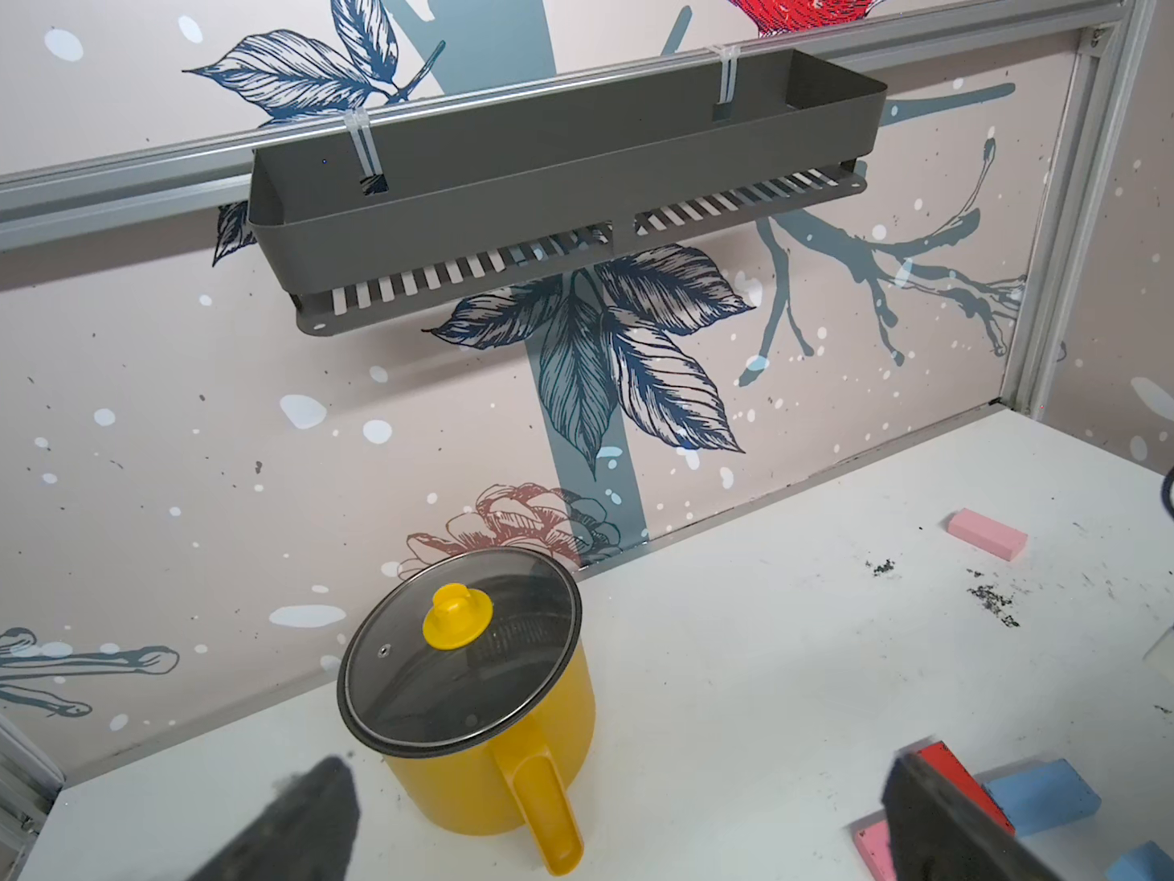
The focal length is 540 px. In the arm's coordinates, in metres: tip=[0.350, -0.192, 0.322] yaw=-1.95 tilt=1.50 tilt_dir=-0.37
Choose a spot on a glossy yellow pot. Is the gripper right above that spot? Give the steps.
Glossy yellow pot: at (491, 777)
Going straight down, the gripper lands: below the picture
Error right in the picture ≈ -0.112 m
Error up in the picture ≈ 0.144 m
Picture right, in the arm's axes = (cos(yaw), sin(yaw)) = (cos(-1.95), sin(-1.95)) = (-0.370, -0.929)
Picture up, in the arm's axes = (-sin(yaw), cos(yaw)) = (0.929, -0.370)
Move = error right · picture right + error up · picture up = -0.112 · (-0.370, -0.929) + 0.144 · (0.929, -0.370) = (0.175, 0.051) m
New position = tip + move = (0.350, -0.192) + (0.175, 0.051) = (0.525, -0.141) m
Distance to move = √(0.175² + 0.051²) = 0.182 m
Lined up (within 0.02 m)? 0.182 ≥ 0.02, so no
